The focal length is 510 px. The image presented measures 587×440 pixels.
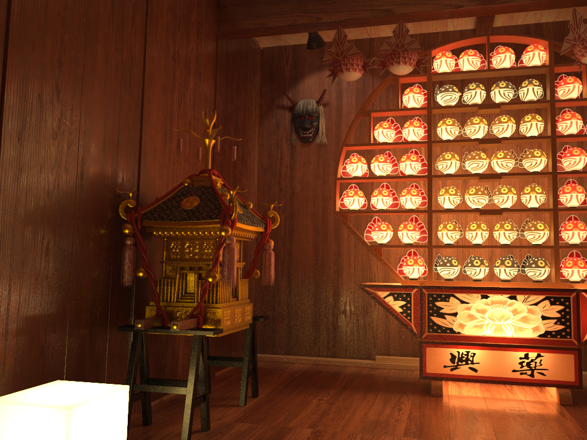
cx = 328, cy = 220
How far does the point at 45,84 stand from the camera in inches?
76.1

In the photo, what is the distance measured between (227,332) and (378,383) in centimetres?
122

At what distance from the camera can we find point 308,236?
156 inches

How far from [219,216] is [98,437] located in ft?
3.32

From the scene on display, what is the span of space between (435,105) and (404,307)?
1.65 meters

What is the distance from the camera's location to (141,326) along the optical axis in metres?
2.13

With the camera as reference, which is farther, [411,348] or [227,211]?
[411,348]

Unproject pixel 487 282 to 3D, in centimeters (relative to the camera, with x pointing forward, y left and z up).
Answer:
(305, -95, -38)

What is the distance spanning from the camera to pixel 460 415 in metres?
2.50

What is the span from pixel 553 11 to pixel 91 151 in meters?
3.17

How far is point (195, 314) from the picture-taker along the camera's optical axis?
2258 millimetres

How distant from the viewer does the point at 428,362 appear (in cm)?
296

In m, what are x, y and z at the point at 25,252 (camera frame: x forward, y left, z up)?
(1.84, 1.10, -0.12)

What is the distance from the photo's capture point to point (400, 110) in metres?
3.27

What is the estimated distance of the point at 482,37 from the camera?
126 inches

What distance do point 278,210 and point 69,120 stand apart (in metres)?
2.13

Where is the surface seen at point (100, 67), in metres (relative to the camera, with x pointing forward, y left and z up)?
(2.24, 1.01, 0.68)

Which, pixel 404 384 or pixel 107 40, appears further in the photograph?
pixel 404 384

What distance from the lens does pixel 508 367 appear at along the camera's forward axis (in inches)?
113

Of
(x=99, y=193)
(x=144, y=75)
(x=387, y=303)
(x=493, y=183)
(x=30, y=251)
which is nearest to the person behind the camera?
(x=30, y=251)

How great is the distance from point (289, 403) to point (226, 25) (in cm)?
243

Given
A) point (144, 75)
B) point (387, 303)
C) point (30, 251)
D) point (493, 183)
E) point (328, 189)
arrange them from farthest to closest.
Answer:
1. point (328, 189)
2. point (493, 183)
3. point (387, 303)
4. point (144, 75)
5. point (30, 251)

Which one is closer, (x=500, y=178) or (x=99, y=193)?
(x=99, y=193)
